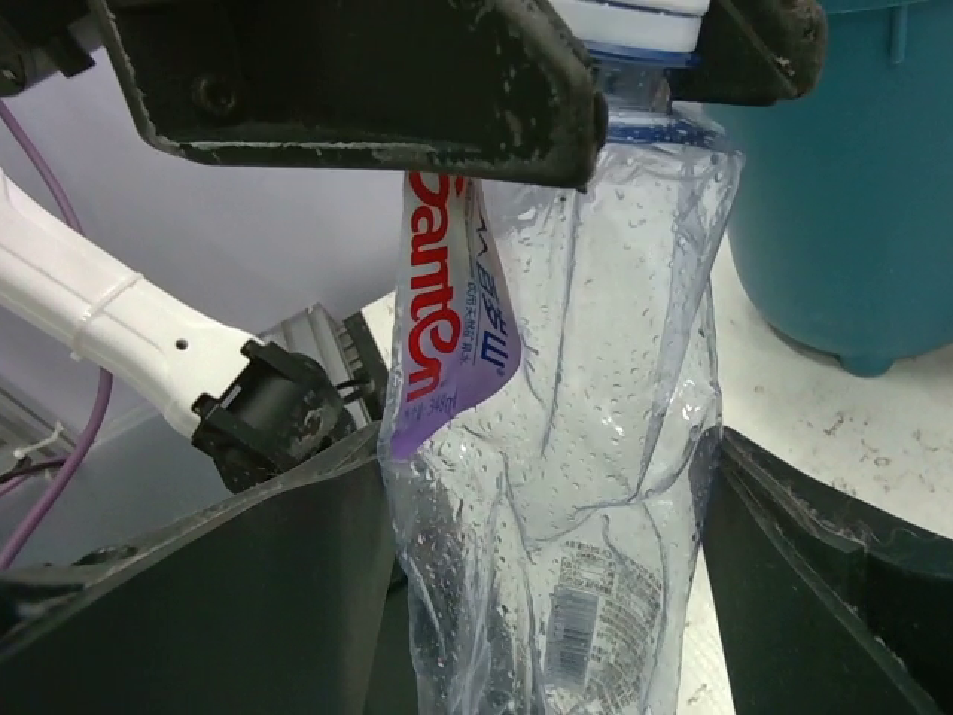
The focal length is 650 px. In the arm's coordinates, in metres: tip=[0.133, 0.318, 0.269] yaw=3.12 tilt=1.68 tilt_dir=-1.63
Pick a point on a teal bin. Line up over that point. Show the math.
Teal bin: pixel (910, 164)
Going straight down, the gripper lands: below the picture
Error right in the picture ≈ 0.164 m
Error up in the picture ≈ 0.205 m
Picture right, in the arm's axes = (cos(yaw), sin(yaw)) = (cos(3.12), sin(3.12)) = (-1.000, 0.022)
Picture up, in the arm's axes = (-sin(yaw), cos(yaw)) = (-0.022, -1.000)
Move = error right × picture right + error up × picture up = 0.164 × (-1.000, 0.022) + 0.205 × (-0.022, -1.000) = (-0.169, -0.201) m
Target = tip + move = (0.133, 0.318) + (-0.169, -0.201) = (-0.036, 0.117) m
Distance to move = √((-0.169)² + (-0.201)²) = 0.263 m
Already lined up (within 0.02 m)? 0.263 ≥ 0.02, so no
